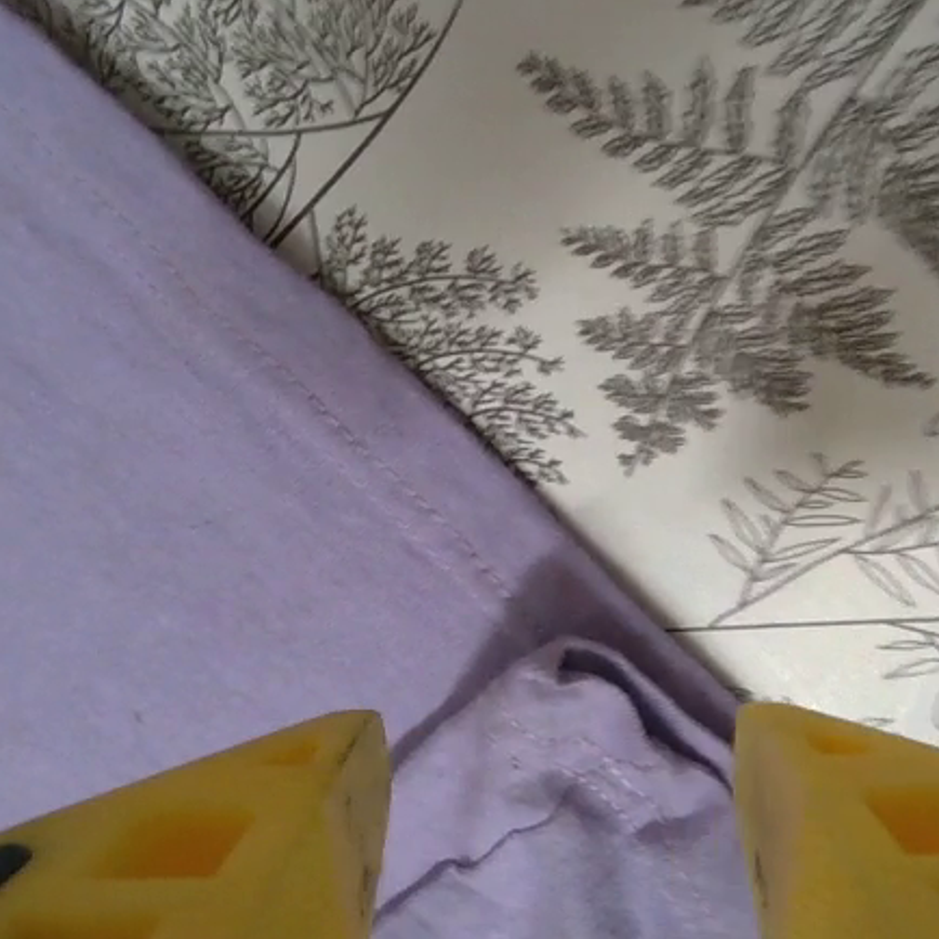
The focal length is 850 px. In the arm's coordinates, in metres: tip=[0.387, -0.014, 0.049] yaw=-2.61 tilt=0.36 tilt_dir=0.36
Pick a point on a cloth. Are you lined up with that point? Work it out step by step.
Cloth: at (167, 522)
Where the gripper would land: (641, 580)
Error right in the picture ≈ -0.087 m
Error up in the picture ≈ -0.004 m
Picture right, in the arm's axes = (cos(yaw), sin(yaw)) = (cos(-2.61), sin(-2.61)) = (-0.862, -0.507)
Picture up, in the arm's axes = (-sin(yaw), cos(yaw)) = (0.507, -0.862)
Move = error right × picture right + error up × picture up = -0.087 × (-0.862, -0.507) + (-0.004) × (0.507, -0.862) = (0.073, 0.048) m
New position = tip + move = (0.387, -0.014) + (0.073, 0.048) = (0.460, 0.034) m
Length of the move = √(0.073² + 0.048²) = 0.087 m
Lined up (within 0.02 m)? 0.087 ≥ 0.02, so no
